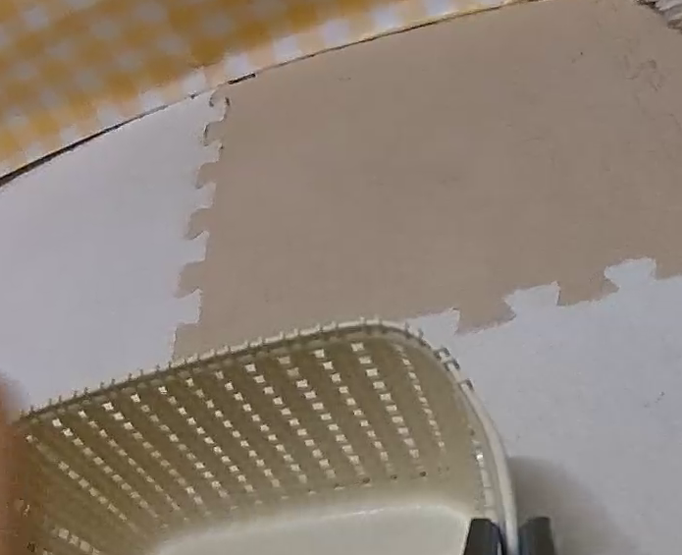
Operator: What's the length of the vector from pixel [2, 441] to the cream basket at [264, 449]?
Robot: 117 mm
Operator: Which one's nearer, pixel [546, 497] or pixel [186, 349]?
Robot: Pixel [546, 497]
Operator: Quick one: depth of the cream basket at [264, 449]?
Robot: 246 mm
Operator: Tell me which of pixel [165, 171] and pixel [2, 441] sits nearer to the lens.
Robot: Pixel [2, 441]
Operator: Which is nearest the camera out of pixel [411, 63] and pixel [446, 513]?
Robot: Pixel [446, 513]
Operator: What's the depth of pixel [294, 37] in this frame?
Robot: 543 mm
